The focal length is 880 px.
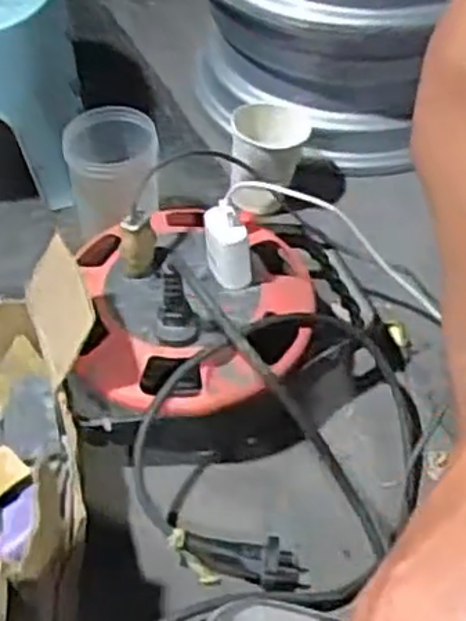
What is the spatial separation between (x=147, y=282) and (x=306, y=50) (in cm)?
30.2

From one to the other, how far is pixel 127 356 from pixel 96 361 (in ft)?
0.083

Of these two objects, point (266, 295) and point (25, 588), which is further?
point (266, 295)

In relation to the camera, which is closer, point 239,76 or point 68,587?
point 68,587

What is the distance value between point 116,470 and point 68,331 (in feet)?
0.450

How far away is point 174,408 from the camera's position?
0.629 metres

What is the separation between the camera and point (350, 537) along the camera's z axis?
2.095ft

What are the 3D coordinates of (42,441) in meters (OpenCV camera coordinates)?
(-0.141, 0.097, 0.643)

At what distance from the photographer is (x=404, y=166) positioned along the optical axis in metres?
0.921

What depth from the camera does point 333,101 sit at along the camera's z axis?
0.897 meters

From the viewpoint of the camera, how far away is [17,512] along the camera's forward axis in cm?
61.6

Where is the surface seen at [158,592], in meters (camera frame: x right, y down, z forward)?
(-0.053, 0.198, 0.618)

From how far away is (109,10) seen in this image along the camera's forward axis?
3.705 feet

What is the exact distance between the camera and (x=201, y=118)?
3.312 feet

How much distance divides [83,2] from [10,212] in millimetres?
415

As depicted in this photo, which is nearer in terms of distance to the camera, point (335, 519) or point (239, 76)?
point (335, 519)

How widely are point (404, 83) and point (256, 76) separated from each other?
0.153m

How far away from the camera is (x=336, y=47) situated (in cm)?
81.5

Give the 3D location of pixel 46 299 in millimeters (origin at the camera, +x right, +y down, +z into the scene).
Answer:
(-137, -8, 639)

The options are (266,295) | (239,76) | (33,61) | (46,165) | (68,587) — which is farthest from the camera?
(239,76)

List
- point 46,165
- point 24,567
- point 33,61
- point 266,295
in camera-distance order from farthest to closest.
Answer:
1. point 46,165
2. point 33,61
3. point 266,295
4. point 24,567

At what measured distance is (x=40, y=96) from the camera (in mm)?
795

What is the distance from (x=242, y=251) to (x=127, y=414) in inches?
5.81
